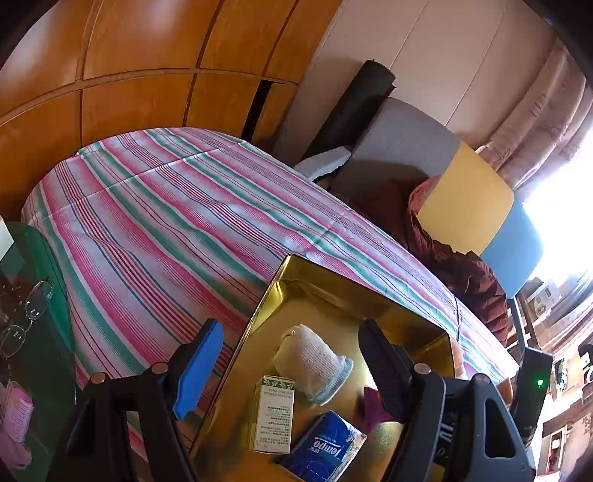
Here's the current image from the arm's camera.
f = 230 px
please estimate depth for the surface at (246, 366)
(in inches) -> 8.0
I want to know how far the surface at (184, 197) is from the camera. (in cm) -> 34.7
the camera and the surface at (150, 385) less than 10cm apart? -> yep
